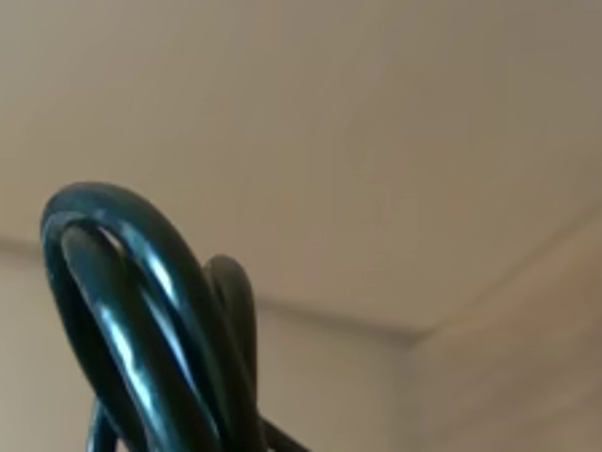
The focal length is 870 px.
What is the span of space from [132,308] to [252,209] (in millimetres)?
834

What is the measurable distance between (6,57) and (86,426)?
0.476m

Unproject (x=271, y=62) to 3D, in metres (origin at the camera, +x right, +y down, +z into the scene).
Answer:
(-0.024, -0.131, 0.710)

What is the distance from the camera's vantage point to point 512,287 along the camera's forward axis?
964 mm

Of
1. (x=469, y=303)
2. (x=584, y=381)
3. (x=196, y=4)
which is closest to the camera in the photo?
(x=196, y=4)

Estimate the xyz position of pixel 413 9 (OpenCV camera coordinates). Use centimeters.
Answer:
(8.1, -15.6, 64.3)

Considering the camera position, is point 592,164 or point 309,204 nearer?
point 592,164

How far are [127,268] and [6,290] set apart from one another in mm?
1025

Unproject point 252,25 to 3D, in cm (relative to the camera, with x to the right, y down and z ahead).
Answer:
(-3.7, -15.2, 67.1)

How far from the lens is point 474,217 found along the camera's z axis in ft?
2.898

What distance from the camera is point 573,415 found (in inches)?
31.48

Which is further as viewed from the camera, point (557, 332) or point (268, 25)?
point (557, 332)

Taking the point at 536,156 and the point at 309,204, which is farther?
the point at 309,204

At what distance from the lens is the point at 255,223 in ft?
3.078

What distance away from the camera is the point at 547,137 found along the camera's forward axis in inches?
29.99

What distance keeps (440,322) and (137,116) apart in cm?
51.2

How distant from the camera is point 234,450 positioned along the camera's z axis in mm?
78

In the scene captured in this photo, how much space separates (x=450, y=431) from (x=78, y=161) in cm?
53.2

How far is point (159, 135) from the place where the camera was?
0.812 meters

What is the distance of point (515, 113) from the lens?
737mm

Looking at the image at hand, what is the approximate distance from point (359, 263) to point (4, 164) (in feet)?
1.318

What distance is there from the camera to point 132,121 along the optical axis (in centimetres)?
79.4

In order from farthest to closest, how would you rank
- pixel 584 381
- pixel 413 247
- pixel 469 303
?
pixel 469 303
pixel 413 247
pixel 584 381
